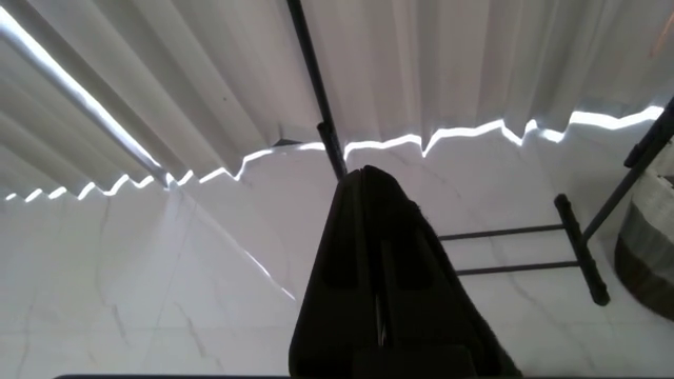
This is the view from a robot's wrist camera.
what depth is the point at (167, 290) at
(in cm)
Depth: 141.9 cm.
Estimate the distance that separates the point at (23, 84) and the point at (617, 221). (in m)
Straight line: 2.255 m.
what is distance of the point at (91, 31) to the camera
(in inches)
44.6 in, roughly.
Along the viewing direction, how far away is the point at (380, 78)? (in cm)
136.2 cm, roughly.
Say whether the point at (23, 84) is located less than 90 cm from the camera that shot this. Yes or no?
No.
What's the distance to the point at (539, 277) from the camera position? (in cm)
I'd estimate 114.7 cm.
